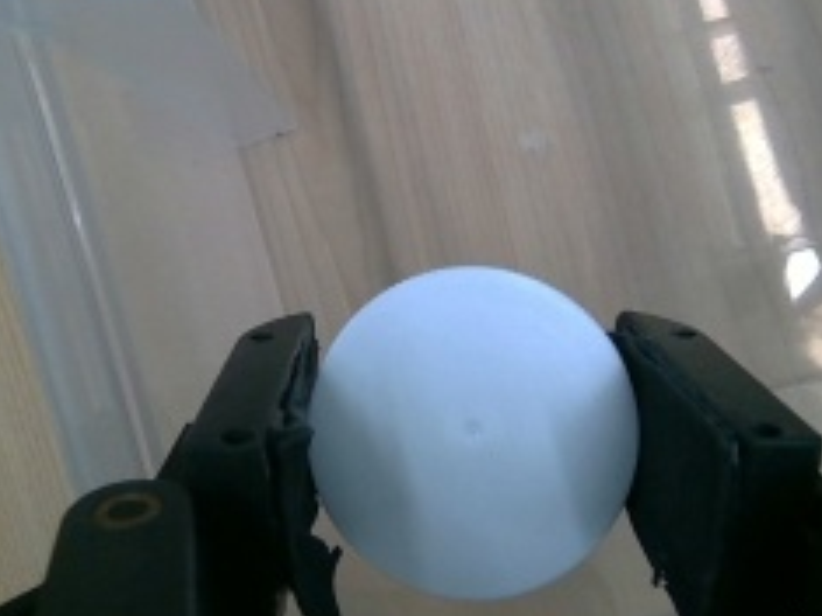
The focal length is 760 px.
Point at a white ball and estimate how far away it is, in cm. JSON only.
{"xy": [470, 407], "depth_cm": 8.7}
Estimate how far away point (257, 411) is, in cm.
8.0
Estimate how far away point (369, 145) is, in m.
0.181
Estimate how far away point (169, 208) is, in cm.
18.5
